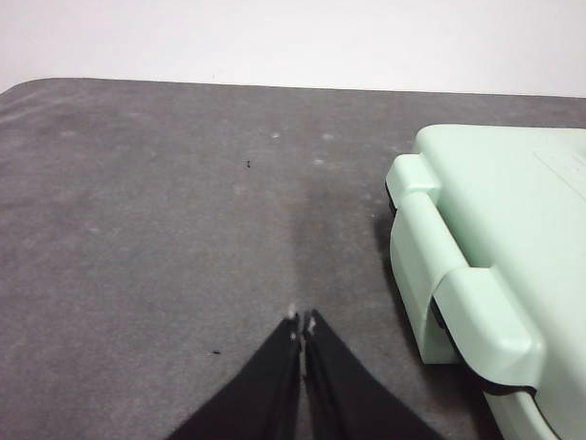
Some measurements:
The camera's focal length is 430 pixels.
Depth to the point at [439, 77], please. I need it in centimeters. Estimated at 68.7 cm.
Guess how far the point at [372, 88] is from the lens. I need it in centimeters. Estimated at 69.2 cm.
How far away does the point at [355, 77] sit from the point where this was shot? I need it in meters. I'd estimate 0.681 m.
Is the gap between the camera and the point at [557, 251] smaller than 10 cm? no
